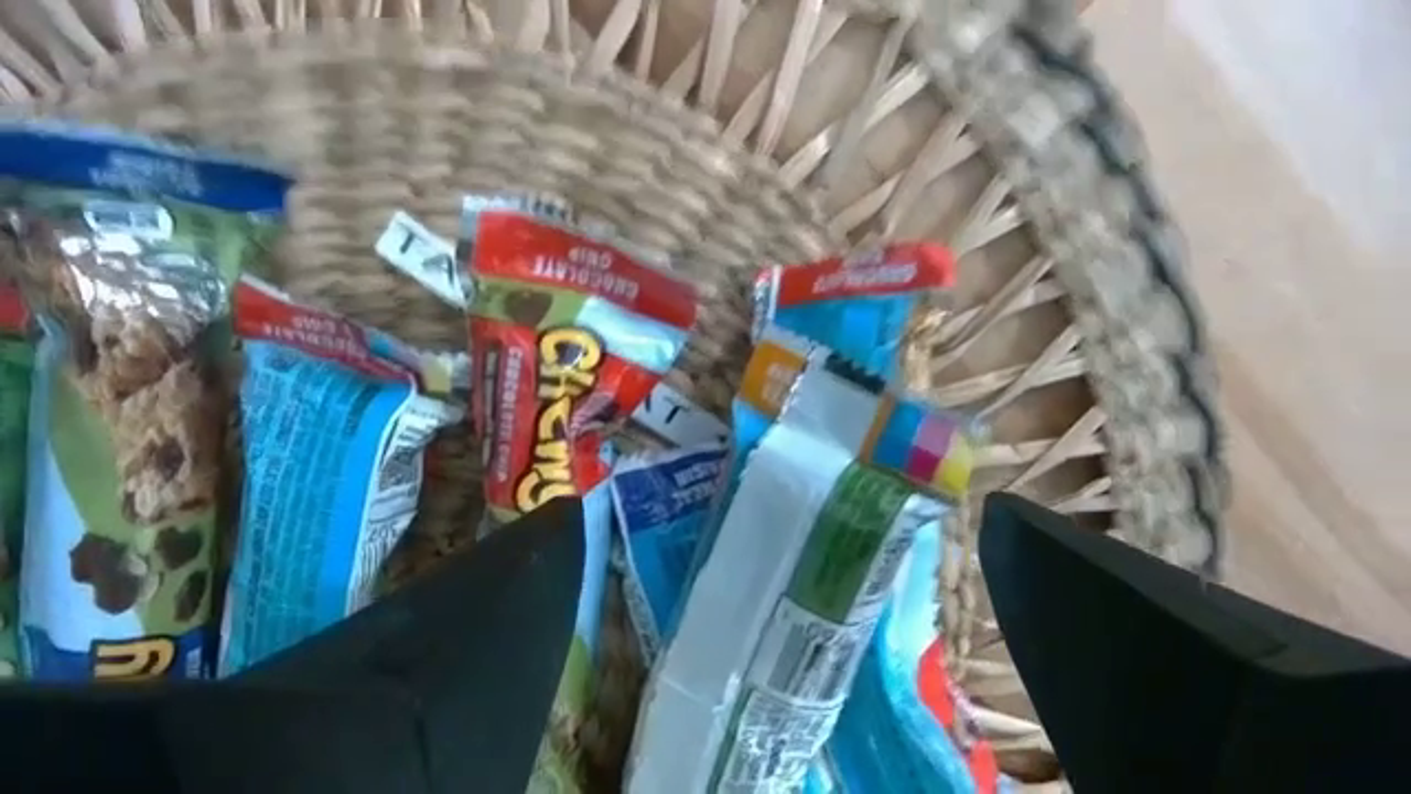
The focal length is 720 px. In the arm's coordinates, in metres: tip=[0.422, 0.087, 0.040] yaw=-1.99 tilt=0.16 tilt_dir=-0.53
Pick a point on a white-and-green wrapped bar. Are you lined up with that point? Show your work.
White-and-green wrapped bar: pixel (805, 550)
Where the gripper would land: (780, 495)
Gap right in the picture ≈ 0.005 m
Gap up in the picture ≈ -0.009 m
Picture right, in the arm's axes = (cos(yaw), sin(yaw)) = (cos(-1.99), sin(-1.99)) = (-0.407, -0.913)
Picture up, in the arm's axes = (-sin(yaw), cos(yaw)) = (0.913, -0.407)
Move = gap right * picture right + gap up * picture up = 0.005 * (-0.407, -0.913) + (-0.009) * (0.913, -0.407) = (-0.010, -0.001) m
Target = tip + move = (0.422, 0.087) + (-0.010, -0.001) = (0.412, 0.086) m
Distance to move = sqrt((-0.010)^2 + (-0.001)^2) = 0.010 m
Lined up (within 0.02 m)? 0.010 < 0.02, so yes
